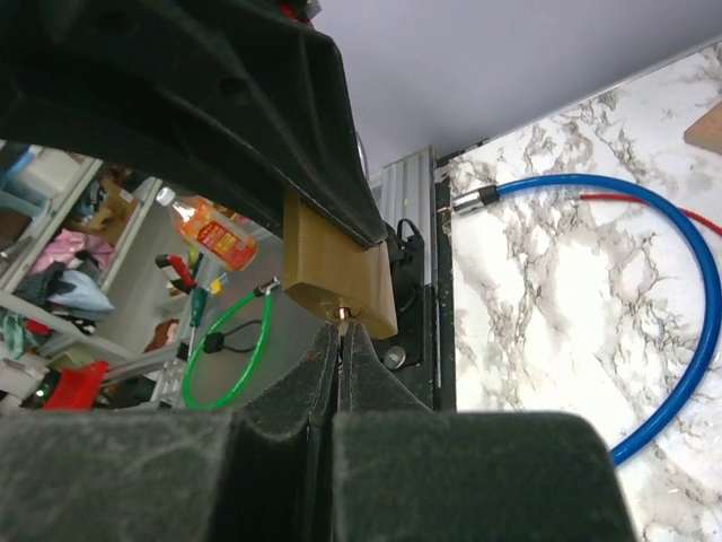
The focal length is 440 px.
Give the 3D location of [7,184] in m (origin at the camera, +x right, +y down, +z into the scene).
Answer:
(-1.527, -0.380, 1.874)

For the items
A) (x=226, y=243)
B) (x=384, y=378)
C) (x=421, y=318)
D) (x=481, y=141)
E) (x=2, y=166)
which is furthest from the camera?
(x=2, y=166)

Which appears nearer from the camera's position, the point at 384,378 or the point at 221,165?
the point at 384,378

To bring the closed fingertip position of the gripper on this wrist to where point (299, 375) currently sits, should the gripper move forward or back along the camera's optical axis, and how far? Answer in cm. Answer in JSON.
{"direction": "back", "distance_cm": 5.2}

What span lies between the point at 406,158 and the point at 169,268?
0.543 meters

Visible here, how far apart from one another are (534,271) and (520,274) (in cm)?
1.5

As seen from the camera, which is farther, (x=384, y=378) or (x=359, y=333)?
(x=359, y=333)

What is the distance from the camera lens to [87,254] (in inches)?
75.64

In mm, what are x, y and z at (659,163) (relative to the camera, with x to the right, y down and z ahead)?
(323, -120, 479)

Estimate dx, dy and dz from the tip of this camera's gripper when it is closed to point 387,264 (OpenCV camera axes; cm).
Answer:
(1.6, -2.3, 3.7)

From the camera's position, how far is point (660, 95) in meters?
0.527

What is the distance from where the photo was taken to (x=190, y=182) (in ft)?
0.488

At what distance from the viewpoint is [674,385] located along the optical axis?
1.187ft

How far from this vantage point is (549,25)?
1.870 ft

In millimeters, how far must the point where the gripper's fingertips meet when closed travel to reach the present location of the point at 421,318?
408

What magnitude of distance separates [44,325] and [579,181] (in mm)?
2042

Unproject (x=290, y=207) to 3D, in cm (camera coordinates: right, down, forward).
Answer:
(-2.6, -2.3, 15.6)

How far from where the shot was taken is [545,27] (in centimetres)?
57.3

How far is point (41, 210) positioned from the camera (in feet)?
6.420

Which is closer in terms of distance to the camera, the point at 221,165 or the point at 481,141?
the point at 221,165

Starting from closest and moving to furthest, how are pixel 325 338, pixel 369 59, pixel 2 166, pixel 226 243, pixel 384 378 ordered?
pixel 384 378, pixel 325 338, pixel 369 59, pixel 226 243, pixel 2 166

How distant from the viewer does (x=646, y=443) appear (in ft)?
1.139

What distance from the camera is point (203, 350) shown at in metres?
0.789

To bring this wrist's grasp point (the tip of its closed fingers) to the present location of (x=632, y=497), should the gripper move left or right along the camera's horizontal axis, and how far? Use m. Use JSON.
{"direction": "right", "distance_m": 0.214}

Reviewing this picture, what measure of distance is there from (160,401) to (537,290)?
651 millimetres

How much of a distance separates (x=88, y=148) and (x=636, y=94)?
626mm

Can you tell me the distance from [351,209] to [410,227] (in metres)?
0.507
